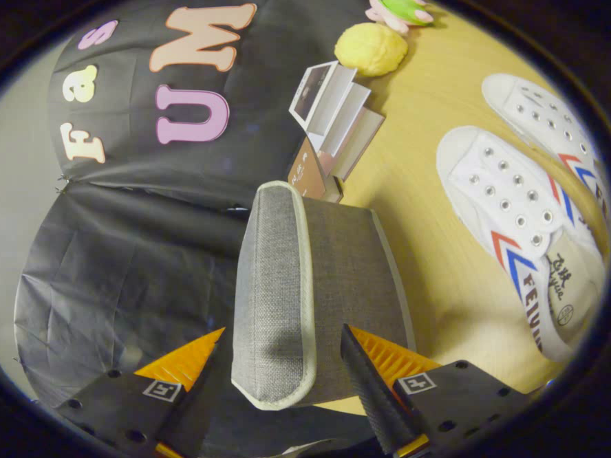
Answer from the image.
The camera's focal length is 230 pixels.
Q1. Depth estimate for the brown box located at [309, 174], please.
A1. 54.3 centimeters

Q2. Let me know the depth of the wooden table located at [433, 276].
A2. 22.8 centimeters

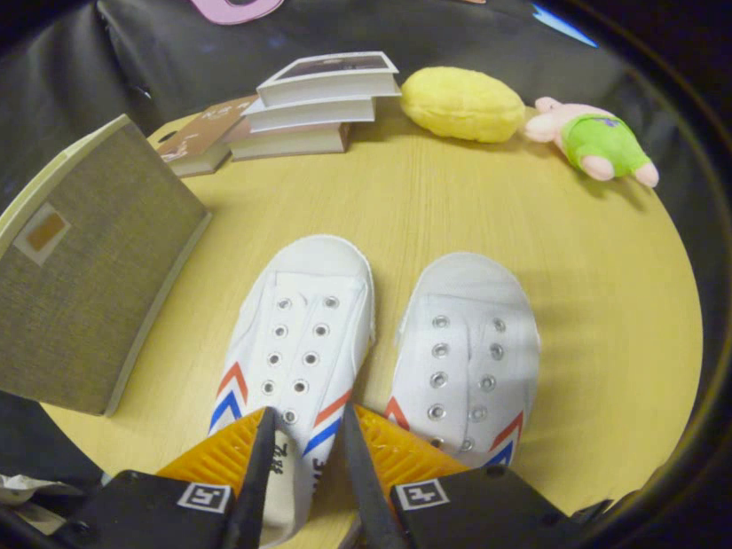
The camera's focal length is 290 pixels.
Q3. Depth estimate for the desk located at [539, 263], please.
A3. 23.4 centimeters

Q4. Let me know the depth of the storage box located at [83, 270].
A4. 15.2 centimeters

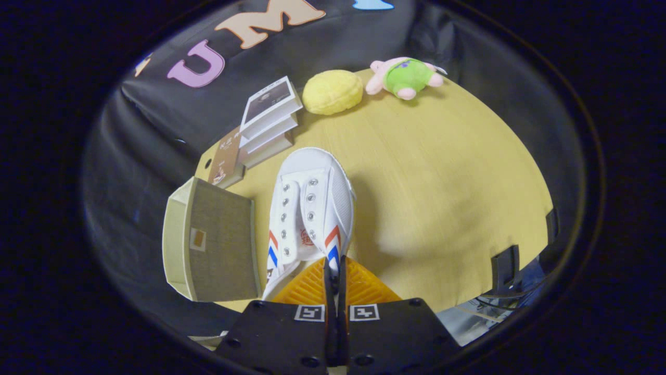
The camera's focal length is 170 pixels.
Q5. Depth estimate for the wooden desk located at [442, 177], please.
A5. 26.1 centimeters

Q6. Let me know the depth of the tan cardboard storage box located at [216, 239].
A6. 25.5 centimeters

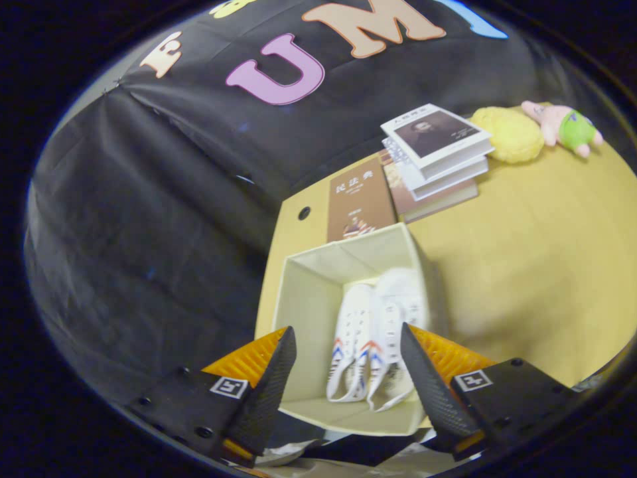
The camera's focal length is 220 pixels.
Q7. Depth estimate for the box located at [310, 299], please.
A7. 36.0 centimeters

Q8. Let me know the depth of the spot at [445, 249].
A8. 34.9 centimeters

